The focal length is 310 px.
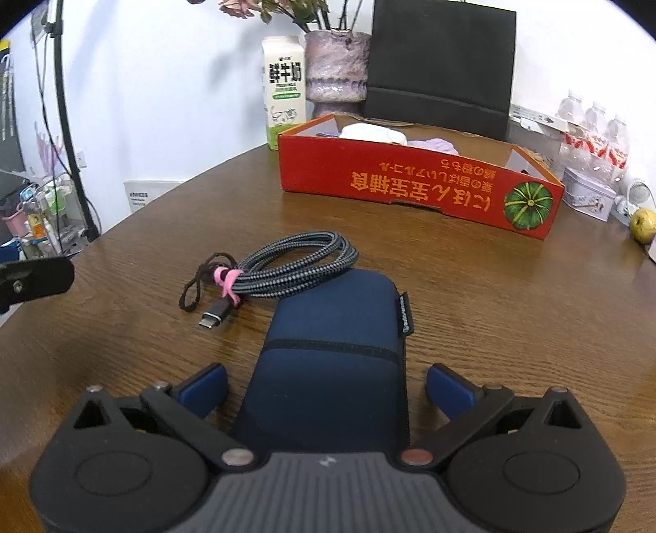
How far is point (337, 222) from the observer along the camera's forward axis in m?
0.29

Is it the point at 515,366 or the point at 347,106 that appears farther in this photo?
the point at 347,106

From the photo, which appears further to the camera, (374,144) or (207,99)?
(207,99)

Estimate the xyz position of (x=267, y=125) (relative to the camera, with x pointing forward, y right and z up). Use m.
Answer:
(0.503, -0.117, 0.320)

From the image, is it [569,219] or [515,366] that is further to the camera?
[569,219]

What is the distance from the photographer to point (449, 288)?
21.6 cm

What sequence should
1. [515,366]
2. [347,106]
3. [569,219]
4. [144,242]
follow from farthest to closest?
[347,106] > [569,219] > [144,242] > [515,366]

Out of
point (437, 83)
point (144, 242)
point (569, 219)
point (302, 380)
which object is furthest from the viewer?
point (437, 83)

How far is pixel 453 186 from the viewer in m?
0.29

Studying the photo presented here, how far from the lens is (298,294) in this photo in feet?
0.56

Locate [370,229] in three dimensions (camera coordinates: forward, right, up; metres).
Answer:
(0.281, 0.038, 0.062)

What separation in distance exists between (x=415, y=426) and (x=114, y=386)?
17.0 cm

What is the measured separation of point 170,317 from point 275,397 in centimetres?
12.0

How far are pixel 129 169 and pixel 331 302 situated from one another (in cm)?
118.5

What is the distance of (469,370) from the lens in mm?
159

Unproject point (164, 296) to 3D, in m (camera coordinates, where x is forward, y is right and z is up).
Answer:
(0.207, -0.125, -0.001)

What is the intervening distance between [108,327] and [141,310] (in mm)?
30

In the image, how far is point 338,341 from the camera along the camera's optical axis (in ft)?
0.43

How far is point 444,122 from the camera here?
436 mm

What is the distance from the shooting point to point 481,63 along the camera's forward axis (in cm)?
34.2

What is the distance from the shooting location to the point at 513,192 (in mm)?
266

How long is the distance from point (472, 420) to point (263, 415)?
2.92 inches

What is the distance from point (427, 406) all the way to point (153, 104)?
3.504 feet
